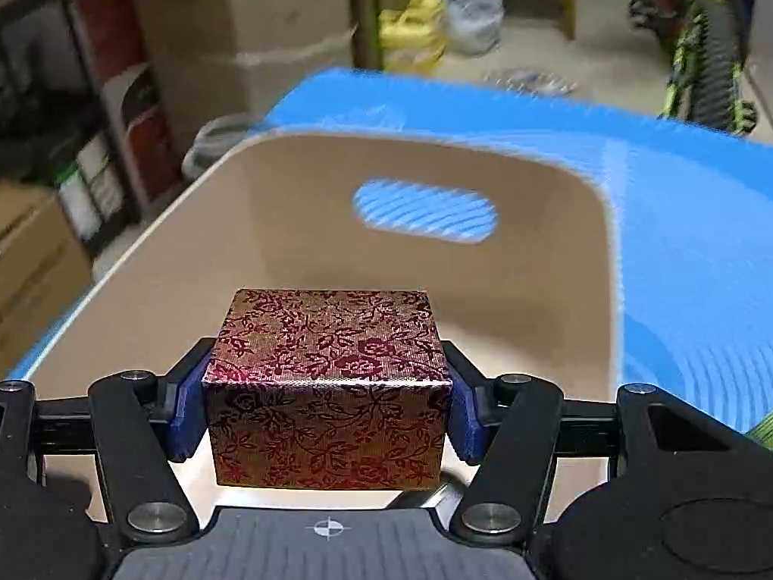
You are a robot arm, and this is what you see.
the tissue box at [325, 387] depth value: 106 millimetres
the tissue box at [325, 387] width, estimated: 48 millimetres
